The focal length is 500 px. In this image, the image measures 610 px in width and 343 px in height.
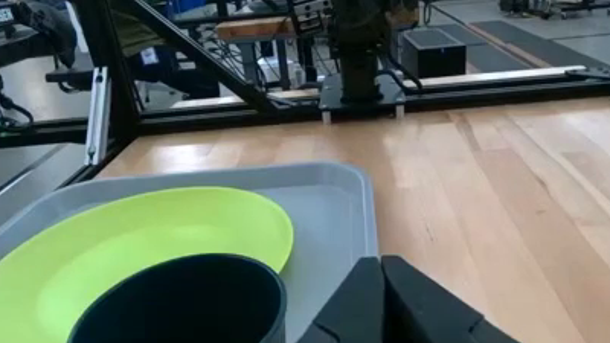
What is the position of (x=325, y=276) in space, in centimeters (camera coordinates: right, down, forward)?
(1.6, 8.2, 38.2)

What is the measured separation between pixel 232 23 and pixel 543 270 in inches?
71.11

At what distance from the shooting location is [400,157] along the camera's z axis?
0.582 m

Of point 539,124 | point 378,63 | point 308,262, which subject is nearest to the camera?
point 308,262

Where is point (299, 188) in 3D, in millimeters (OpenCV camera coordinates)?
(-5, 18, 534)

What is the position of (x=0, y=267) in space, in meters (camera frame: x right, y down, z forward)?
(-0.240, 0.076, 0.404)

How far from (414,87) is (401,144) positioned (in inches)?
7.39

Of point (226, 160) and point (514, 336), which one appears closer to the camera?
point (514, 336)

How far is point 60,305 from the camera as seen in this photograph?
0.381 m

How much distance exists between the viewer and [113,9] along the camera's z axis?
0.738 m

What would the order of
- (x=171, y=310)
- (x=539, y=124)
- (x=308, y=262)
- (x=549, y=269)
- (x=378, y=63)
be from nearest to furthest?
(x=171, y=310) < (x=549, y=269) < (x=308, y=262) < (x=539, y=124) < (x=378, y=63)

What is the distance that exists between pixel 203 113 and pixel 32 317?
47.9 cm

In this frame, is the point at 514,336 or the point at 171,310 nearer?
the point at 171,310

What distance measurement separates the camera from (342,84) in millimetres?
806

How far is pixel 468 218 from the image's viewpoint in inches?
17.09

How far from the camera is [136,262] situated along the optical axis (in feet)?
1.393

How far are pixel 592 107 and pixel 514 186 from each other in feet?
0.894

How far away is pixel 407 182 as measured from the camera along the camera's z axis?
20.43 inches

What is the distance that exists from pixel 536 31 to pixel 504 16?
70.5 centimetres

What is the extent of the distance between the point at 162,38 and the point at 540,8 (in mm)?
5033

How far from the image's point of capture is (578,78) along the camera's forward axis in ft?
2.407

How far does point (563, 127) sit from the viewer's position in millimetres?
602

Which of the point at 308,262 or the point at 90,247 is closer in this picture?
the point at 308,262
